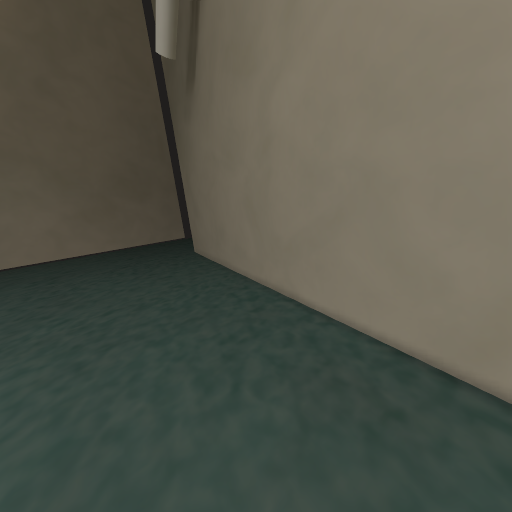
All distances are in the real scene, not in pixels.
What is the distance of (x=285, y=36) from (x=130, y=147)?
2378mm

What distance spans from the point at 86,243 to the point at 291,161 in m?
2.554

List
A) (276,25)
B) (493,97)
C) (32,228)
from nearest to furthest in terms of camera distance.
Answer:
(493,97), (276,25), (32,228)

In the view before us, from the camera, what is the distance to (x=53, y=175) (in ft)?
6.757

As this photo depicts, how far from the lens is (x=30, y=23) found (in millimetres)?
1819

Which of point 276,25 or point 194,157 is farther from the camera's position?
point 194,157

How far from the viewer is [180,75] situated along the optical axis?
4.415 ft

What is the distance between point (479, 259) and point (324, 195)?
38.8cm

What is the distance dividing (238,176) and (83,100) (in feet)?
7.493

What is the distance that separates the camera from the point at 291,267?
0.862m

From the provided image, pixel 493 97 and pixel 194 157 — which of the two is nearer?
pixel 493 97

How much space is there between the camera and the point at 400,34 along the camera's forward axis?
423 millimetres

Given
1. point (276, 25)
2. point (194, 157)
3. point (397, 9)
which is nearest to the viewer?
point (397, 9)

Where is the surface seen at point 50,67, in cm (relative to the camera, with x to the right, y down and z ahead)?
(-191.9, -176.0, 192.7)

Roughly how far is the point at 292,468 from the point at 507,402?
45.1 centimetres

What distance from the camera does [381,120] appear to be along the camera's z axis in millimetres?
483

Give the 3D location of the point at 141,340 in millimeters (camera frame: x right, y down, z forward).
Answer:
(-395, 292, 712)

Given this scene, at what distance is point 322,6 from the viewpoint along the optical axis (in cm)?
53.4

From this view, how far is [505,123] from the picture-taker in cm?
34.1

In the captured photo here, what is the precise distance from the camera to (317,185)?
0.668m

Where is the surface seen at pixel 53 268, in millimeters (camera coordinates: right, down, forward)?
(-1795, 111, 1830)

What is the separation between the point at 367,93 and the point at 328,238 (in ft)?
1.248

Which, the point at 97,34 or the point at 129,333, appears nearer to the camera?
the point at 129,333
